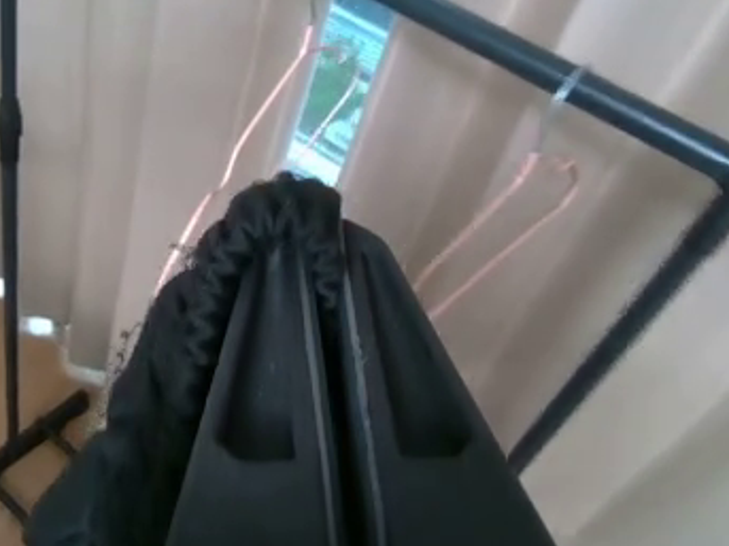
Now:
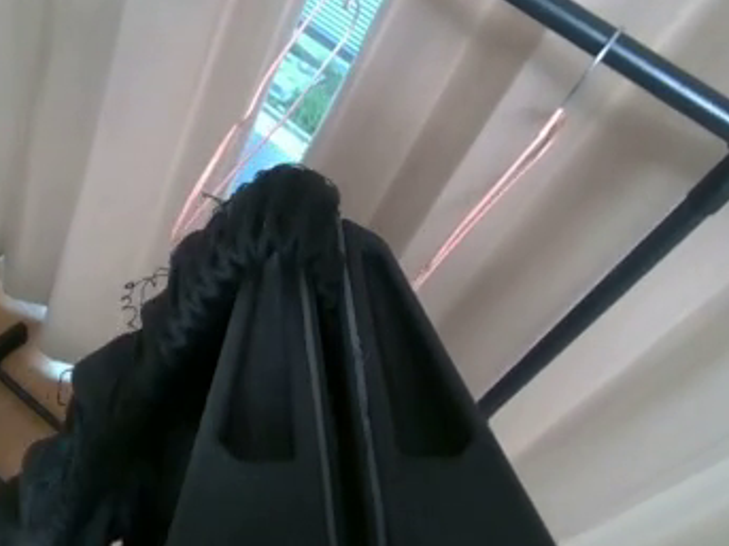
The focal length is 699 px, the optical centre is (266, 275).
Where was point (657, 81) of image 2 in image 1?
[631, 120]
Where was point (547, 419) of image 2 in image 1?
[607, 489]
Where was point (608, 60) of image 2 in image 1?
[574, 100]
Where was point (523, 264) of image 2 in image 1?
[559, 320]
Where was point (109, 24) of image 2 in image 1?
[142, 100]
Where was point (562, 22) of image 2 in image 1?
[522, 64]
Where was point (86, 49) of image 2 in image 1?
[124, 125]
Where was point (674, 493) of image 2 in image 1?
out of view
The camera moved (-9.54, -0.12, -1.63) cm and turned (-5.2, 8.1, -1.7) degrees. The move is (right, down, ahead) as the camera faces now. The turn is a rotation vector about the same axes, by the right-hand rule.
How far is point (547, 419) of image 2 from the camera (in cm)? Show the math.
Same point in image 1: (607, 489)
Lens distortion: small
Corrected for the turn = (607, 489) rotated by (5.2, -8.1, 1.7) degrees = (481, 419)
Disparity in x = 481 - 547 = -66 px
Pixels from centre = 481 - 266 = 215 px
Depth = (focal length · move right - pixels from centre · move ahead) / disparity = (699 · (-9.54) - 215 · (-1.63)) / (-66) = (-6668.46 - (-350.45)) / (-66) = -6318.01 / (-66) = 95.7 cm
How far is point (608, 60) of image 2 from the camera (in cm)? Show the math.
Same point in image 1: (574, 100)
Lens distortion: small
Corrected for the turn = (574, 100) rotated by (5.2, -8.1, 1.7) degrees = (474, 49)
Disparity in x = 474 - 608 = -134 px
Pixels from centre = 474 - 266 = 208 px
Depth = (focal length · move right - pixels from centre · move ahead) / disparity = (699 · (-9.54) - 208 · (-1.63)) / (-134) = (-6668.46 - (-339.04)) / (-134) = -6329.42 / (-134) = 47.2 cm
